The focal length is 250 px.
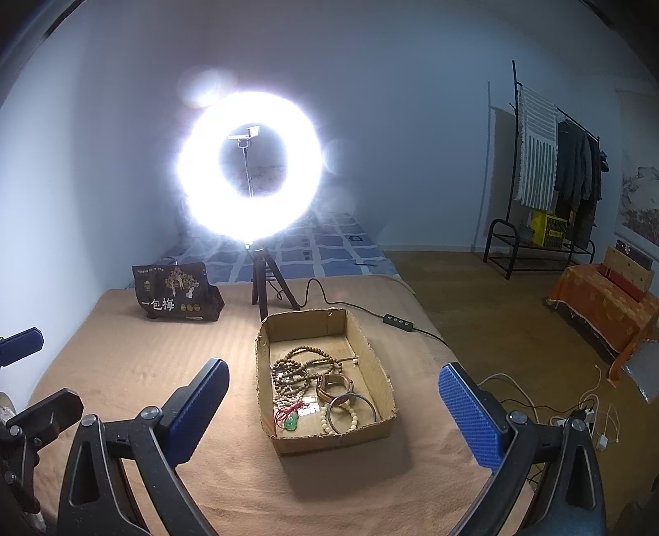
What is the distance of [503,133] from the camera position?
1.49 meters

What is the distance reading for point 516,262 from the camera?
1.72m

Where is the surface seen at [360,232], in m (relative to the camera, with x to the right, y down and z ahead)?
(0.144, -0.274, 1.258)

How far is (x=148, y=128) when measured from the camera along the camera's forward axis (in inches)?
28.44

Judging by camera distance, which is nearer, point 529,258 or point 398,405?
point 398,405

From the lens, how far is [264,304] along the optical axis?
522 millimetres

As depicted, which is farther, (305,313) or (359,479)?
(305,313)

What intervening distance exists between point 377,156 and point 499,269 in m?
1.25

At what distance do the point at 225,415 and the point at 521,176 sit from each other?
2.03 metres

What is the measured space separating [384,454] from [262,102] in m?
0.58

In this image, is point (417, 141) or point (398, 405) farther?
point (417, 141)

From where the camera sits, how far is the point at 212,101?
3.721 ft

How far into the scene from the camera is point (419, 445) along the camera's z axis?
290mm

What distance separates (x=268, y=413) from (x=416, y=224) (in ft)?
5.94

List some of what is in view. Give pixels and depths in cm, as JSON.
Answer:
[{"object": "cardboard box", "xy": [382, 373], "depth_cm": 34.3}]

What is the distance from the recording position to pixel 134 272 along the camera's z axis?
0.50 meters

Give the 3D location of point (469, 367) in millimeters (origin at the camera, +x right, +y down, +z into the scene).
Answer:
(535, 312, 845)

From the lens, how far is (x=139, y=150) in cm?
70.6
